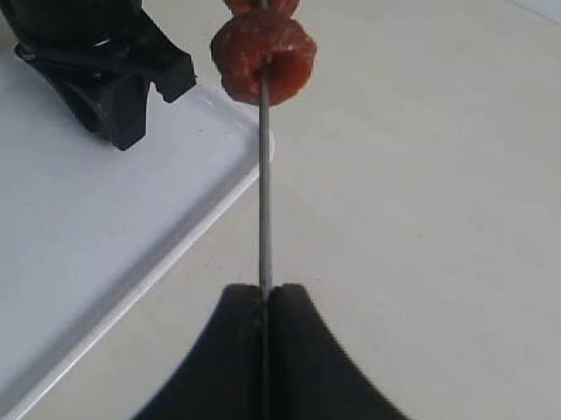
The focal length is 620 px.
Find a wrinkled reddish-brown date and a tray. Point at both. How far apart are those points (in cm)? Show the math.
Wrinkled reddish-brown date: at (258, 38), depth ≈ 13.1 cm
Tray: at (15, 233), depth ≈ 36.8 cm
Offset across the image ≈ 16.0 cm
Depth offset = 36.8 - 13.1 = 23.7 cm
Distance = √(offset across the image² + depth offset²) = √(16.0² + 23.7²) = 28.6 cm
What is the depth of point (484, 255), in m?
0.40
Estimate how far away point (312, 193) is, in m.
0.41
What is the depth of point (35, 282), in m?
0.35
